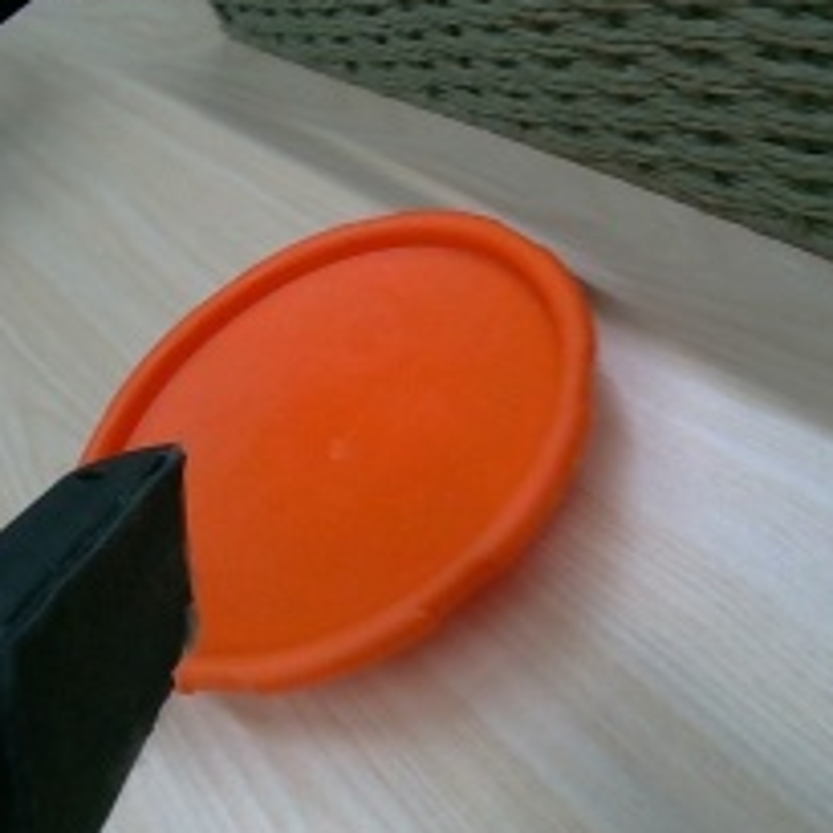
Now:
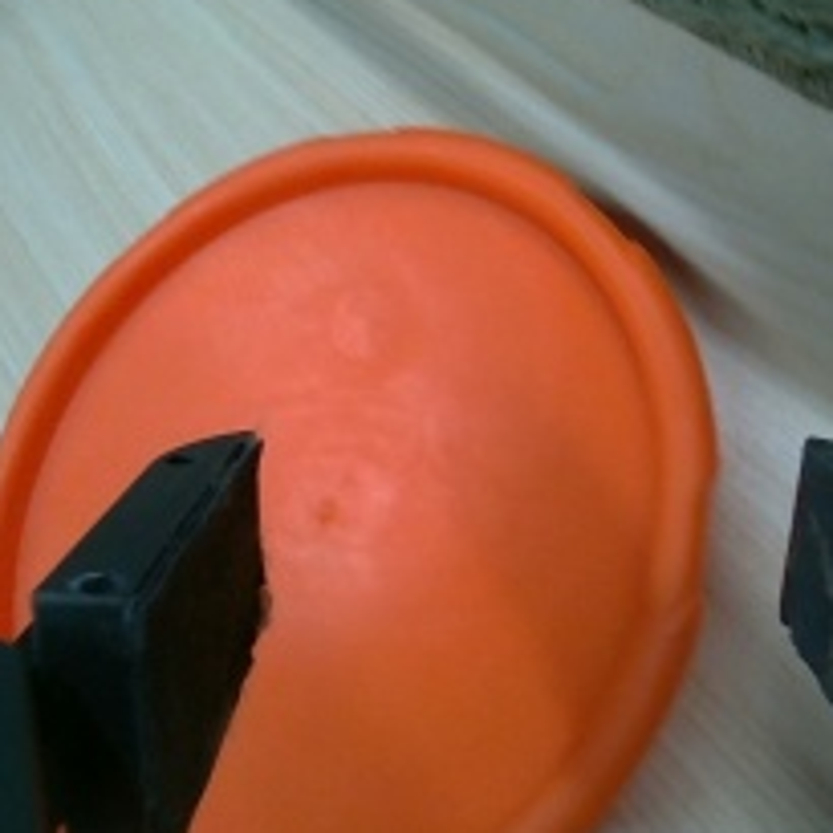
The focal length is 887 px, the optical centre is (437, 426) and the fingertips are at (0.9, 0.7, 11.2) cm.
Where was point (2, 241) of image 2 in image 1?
[72, 328]
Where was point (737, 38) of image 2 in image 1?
[602, 155]
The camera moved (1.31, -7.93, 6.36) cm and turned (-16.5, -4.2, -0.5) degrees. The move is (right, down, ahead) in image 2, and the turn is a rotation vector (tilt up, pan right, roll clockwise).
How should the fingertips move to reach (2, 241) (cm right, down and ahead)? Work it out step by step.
Same point in image 1: (72, 328)
Lens distortion: small
With the camera's turn undone = (72, 328) rotated by (16.5, 4.2, 0.5) degrees = (124, 57)
Parallax in y = 57 − 241 = -184 px
Pixels from centre = 57 − 426 = -369 px
Depth = (focal length × move down − pixels from centre × move ahead) ÷ parallax = (887 × (-7.93) − (-369) × 6.36) ÷ (-184) = (-7033.91 − (-2346.84)) ÷ (-184) = -4687.07 ÷ (-184) = 25.5 cm
Right of the camera = (x − centre x) × depth ÷ focal length = (2 − 437) × 25.5 ÷ 887 = -12.5 cm
Down from the camera = (y − centre y) × depth ÷ focal length = (241 − 426) × 25.5 ÷ 887 = -5.3 cm
From the fingertips = (right, down, depth) − fingertips = (-12.5, -5.3, 25.5) − (0.9, 0.7, 11.2) = (-13.4, -6.0, 14.3) cm
Is that point where the fingertips would close? no
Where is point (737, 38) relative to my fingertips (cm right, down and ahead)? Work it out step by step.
Same point in image 1: (602, 155)
Lens distortion: small
With the camera's turn undone = (602, 155) rotated by (16.5, 4.2, 0.5) degrees = (705, -167)
Parallax in y = -167 − 38 = -205 px
Pixels from centre = -167 − 426 = -593 px
Depth = (focal length × move down − pixels from centre × move ahead) ÷ parallax = (887 × (-7.93) − (-593) × 6.36) ÷ (-205) = (-7033.91 − (-3771.48)) ÷ (-205) = -3262.43 ÷ (-205) = 15.9 cm
Right of the camera = (x − centre x) × depth ÷ focal length = (737 − 437) × 15.9 ÷ 887 = 5.4 cm
Down from the camera = (y − centre y) × depth ÷ focal length = (38 − 426) × 15.9 ÷ 887 = -7.0 cm
From the fingertips = (right, down, depth) − fingertips = (5.4, -7.0, 15.9) − (0.9, 0.7, 11.2) = (4.5, -7.7, 4.7) cm
Is that point where the fingertips would close? no
